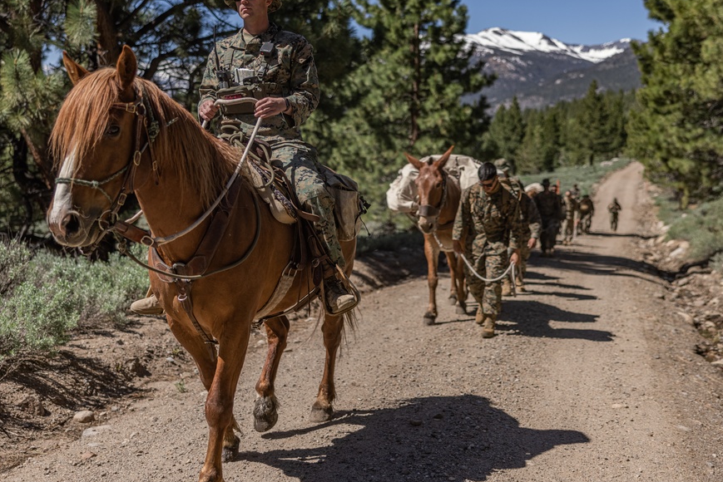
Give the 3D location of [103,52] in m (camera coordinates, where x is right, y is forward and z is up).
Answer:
(-3.75, 8.10, 2.74)

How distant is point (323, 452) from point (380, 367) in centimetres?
243

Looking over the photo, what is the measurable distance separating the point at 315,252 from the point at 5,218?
836cm

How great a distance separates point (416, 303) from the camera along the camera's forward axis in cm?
1090

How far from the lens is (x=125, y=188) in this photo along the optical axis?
10.5ft

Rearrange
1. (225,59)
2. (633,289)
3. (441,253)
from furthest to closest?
(441,253) > (633,289) > (225,59)

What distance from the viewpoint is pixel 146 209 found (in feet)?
11.4

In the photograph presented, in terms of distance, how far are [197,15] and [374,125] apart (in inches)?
320

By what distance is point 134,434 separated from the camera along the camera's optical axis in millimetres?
5145

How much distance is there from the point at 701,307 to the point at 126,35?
12.2m

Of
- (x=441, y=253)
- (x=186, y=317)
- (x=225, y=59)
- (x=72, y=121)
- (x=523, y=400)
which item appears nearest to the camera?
(x=72, y=121)

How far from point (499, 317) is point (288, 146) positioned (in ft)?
20.4

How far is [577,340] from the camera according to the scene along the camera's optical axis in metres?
8.60

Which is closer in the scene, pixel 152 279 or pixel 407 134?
pixel 152 279

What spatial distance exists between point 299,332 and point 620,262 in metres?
12.5

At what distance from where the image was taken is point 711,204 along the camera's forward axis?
2202cm

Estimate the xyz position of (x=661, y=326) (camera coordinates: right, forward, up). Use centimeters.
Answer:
(497, 945, -141)

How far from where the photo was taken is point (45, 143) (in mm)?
8396

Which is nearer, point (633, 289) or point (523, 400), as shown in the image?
point (523, 400)

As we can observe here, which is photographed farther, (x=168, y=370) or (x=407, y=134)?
(x=407, y=134)

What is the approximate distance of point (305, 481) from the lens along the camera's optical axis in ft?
14.1

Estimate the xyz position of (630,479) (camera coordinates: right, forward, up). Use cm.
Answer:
(209, 446, -186)

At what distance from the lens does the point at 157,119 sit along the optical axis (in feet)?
11.0
